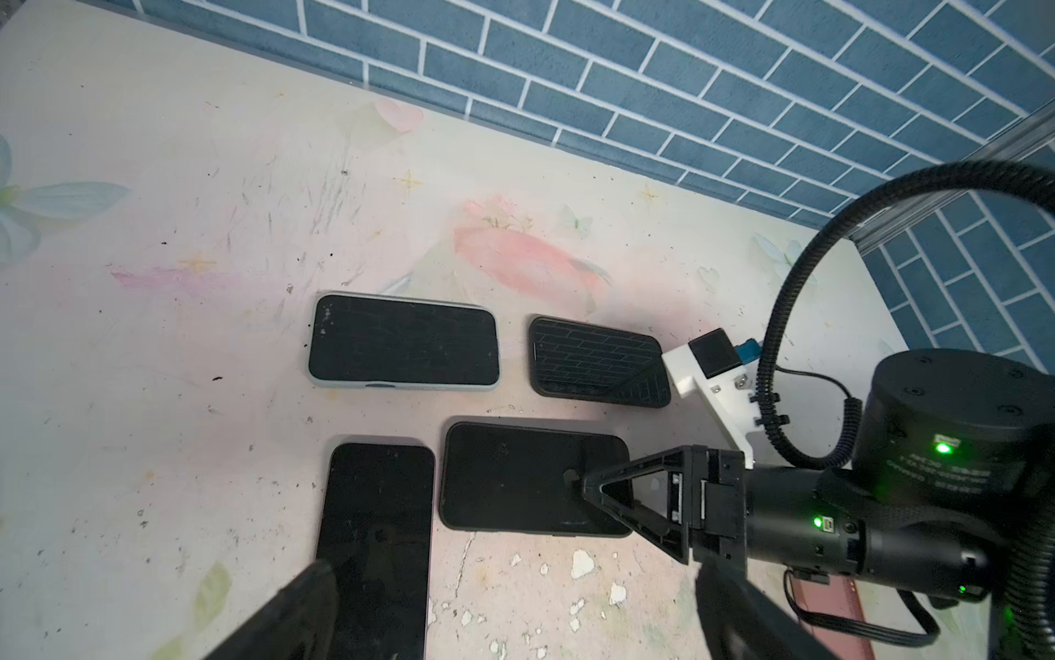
Estimate the physical length of the phone at (382, 342) from the picture. A rough figure will do. -> 15 cm
Range to the phone at (382, 342)? A rough figure will do. -> 30 cm
How wide do my fingers need to spread to hold the phone at (382, 342)? A rough figure will do. -> 7 cm
